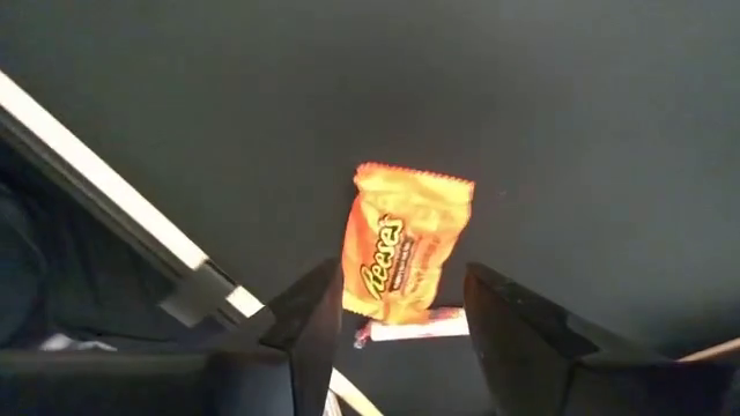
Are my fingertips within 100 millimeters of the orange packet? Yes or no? Yes.
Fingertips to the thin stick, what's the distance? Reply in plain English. Something like 103 millimeters.
